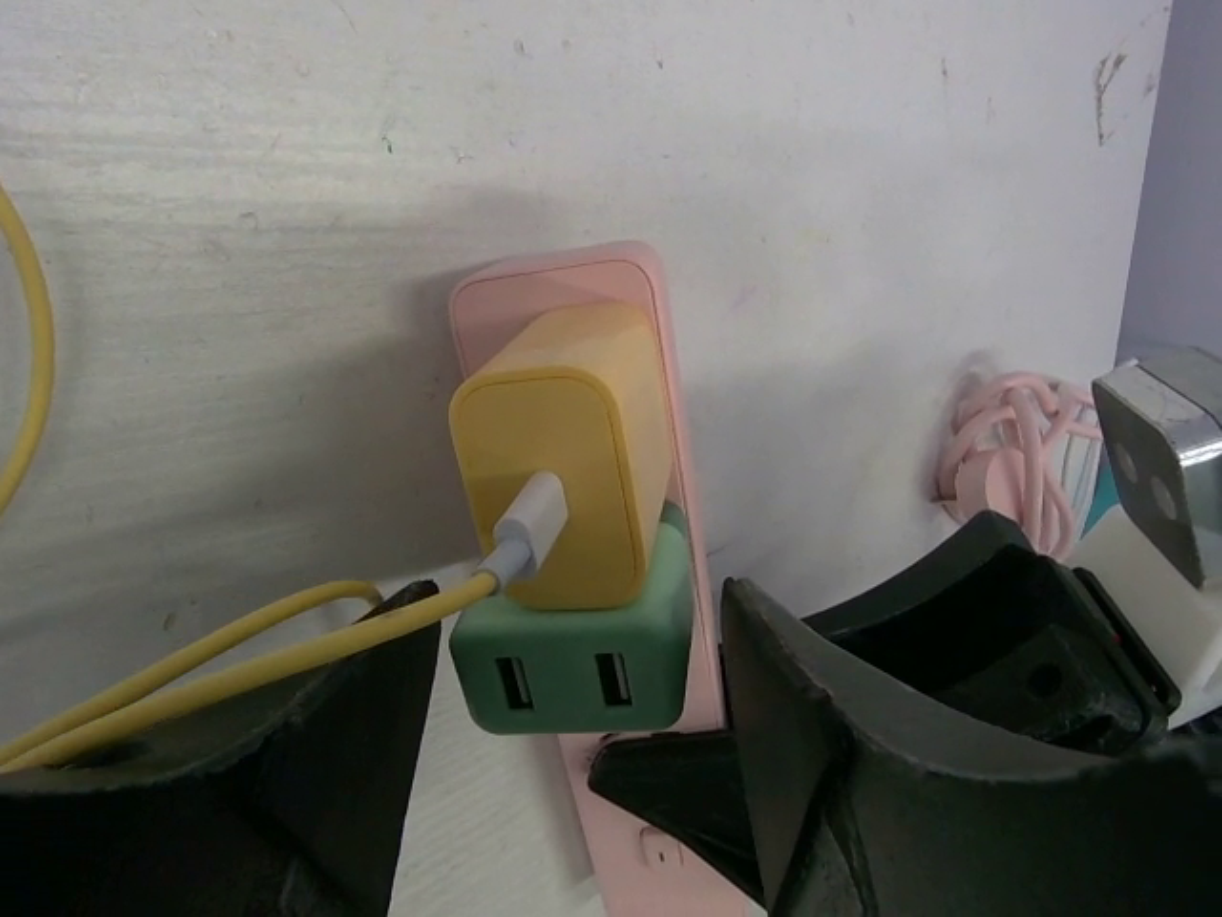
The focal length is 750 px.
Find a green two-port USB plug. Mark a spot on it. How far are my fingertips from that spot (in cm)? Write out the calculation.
Where the fingertips would meet: at (582, 588), depth ~ 14.8 cm
Green two-port USB plug: at (575, 658), depth ~ 12.4 cm
Forward = object depth - fingertip depth = 12.4 - 14.8 = -2.4 cm
Right of the fingertips ~ 0.0 cm
Down from the fingertips ~ 0.8 cm
Straight-line distance = sqrt(forward**2 + right**2 + down**2) = sqrt((-2.4)**2 + 0.0**2 + 0.8**2) = 2.5 cm
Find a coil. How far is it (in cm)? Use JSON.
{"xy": [1005, 451], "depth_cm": 33.1}
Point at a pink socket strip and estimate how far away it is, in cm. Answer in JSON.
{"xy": [640, 287], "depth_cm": 14.4}
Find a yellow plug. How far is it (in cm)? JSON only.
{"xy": [564, 459], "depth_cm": 11.4}
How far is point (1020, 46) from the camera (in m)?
0.32
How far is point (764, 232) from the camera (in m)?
0.23
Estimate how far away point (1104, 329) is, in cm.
46.9
